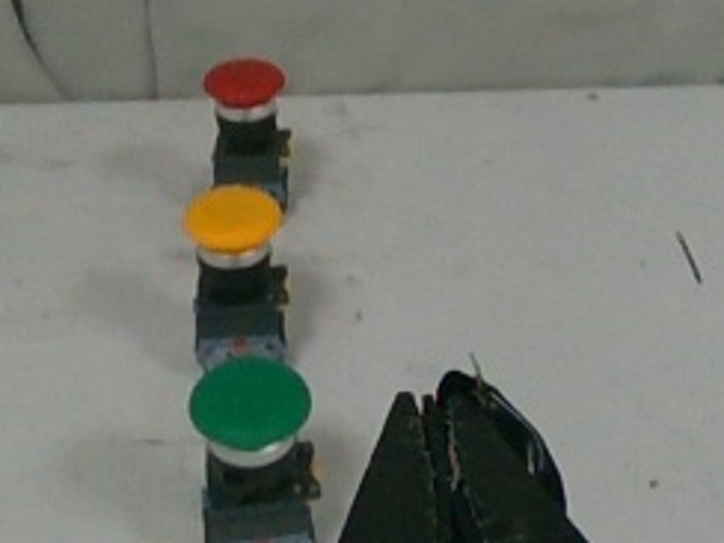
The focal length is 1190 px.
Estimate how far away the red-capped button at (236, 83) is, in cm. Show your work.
True span ≈ 3.7 cm
Opposite edges: (203, 83), (283, 83)
Span in the image = 283 - 203 = 80 px
Distance from the camera = focal length * true span / span in the image = 1190 * 3.7 / 80 = 55.0 cm
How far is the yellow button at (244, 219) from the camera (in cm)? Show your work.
True span ≈ 3.7 cm
Opposite edges: (185, 219), (280, 219)
Span in the image = 280 - 185 = 95 px
Distance from the camera = focal length * true span / span in the image = 1190 * 3.7 / 95 = 46.3 cm
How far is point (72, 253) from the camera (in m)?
0.57
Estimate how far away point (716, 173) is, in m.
0.61
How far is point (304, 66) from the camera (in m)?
0.68
